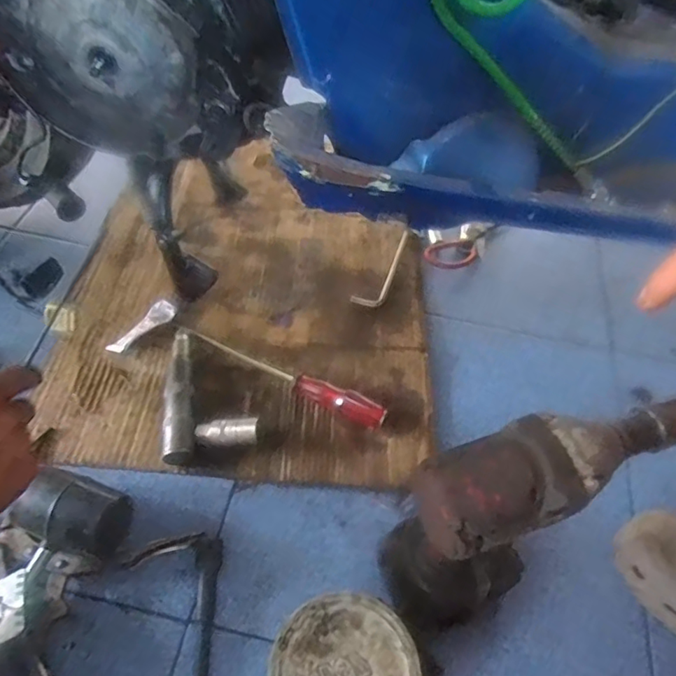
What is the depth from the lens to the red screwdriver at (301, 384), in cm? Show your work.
Edges: (186, 328), (384, 422)
Actual size across the line of sight ~ 24.1 cm
Size in pixels = sqrt((384 - 186)**2 + (422 - 328)**2) = 219 px
Focal length ~ 550 px
Distance from the camera = focal length * actual size / size in pixels = 550 * 24.1 / 219 = 60.5 cm
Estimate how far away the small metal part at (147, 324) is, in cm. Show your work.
Edges: (117, 353), (174, 302)
Actual size across the line of sight ~ 8.9 cm
Size in pixels = sqrt((174 - 117)**2 + (353 - 302)**2) = 76 px
Distance from the camera = focal length * actual size / size in pixels = 550 * 8.9 / 76 = 64.4 cm
